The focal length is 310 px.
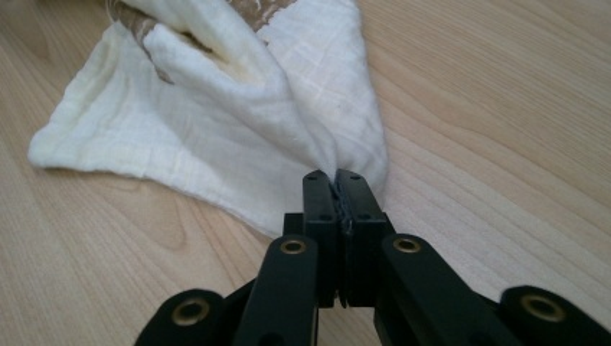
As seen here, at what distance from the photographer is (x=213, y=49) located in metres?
0.145

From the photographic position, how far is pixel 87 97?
0.161 metres

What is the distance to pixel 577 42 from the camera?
0.545 ft

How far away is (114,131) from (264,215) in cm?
8.8

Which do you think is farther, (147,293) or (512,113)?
(512,113)

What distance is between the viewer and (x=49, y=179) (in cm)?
14.2

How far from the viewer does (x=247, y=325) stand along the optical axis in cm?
4.8

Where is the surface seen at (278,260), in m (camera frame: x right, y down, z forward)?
(-0.005, 0.018, 0.064)

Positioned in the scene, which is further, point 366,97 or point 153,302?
point 366,97

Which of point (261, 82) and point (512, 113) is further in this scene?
point (512, 113)

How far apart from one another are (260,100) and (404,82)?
0.269ft

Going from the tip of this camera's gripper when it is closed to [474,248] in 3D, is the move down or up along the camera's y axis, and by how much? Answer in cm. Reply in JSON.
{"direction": "down", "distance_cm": 2.2}

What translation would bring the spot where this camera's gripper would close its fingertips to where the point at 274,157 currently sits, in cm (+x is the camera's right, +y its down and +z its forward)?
(-2.0, -1.2, 0.2)

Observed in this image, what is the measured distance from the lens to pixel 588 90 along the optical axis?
15.0 centimetres

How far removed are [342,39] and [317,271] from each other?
13.3 centimetres

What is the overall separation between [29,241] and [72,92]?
0.257 feet

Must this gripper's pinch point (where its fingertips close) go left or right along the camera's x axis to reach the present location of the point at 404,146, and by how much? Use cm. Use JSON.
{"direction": "right", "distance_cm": 3.6}

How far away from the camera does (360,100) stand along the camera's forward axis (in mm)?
132

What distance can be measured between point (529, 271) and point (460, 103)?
79 mm

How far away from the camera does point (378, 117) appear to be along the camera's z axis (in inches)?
5.15

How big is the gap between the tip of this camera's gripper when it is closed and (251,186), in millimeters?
28

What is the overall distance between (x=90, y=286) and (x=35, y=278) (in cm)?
2.3

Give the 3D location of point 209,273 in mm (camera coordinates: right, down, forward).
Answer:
(-36, 38, 117)

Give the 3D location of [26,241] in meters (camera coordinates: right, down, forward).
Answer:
(-0.114, 0.028, 0.128)

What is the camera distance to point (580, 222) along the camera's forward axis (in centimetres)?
11.9
